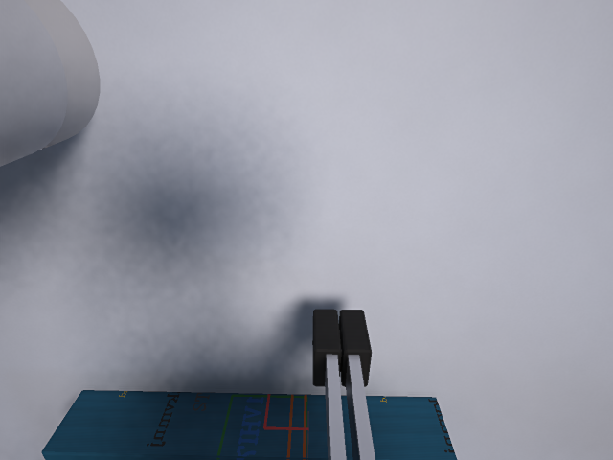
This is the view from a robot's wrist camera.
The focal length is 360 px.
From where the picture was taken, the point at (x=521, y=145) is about 0.11 meters away.
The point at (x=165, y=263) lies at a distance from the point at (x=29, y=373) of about 0.09 meters.
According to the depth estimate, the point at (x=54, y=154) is 0.11 meters from the camera.
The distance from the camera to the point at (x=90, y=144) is 0.11 meters.
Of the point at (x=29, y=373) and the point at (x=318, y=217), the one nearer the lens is the point at (x=318, y=217).
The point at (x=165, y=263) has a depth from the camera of 0.13 meters.
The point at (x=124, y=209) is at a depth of 0.12 meters.
